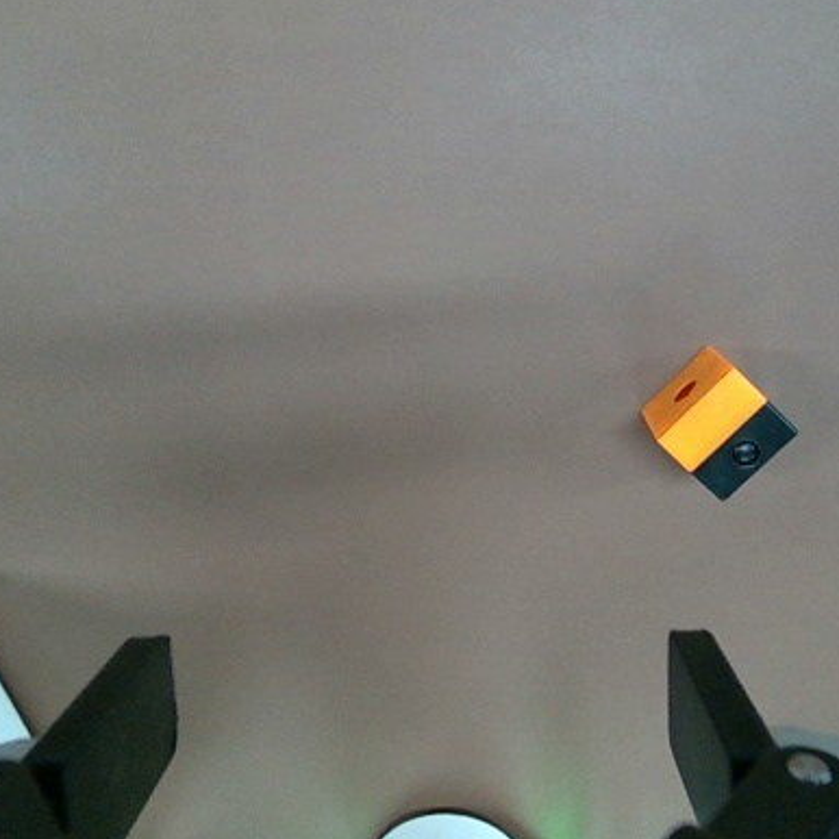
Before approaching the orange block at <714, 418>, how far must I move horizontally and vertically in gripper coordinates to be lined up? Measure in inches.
The alignment correction needed for the orange block at <714, 418> in the gripper's frame is 6.8 inches to the right and 1.6 inches down.
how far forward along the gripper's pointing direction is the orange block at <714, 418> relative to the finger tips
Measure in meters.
The orange block at <714, 418> is 0.398 meters ahead.
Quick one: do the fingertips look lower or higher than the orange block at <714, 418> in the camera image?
The fingertips are lower in the camera image.
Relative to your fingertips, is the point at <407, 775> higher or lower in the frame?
In the frame, the point at <407, 775> appears lower than the fingertips.
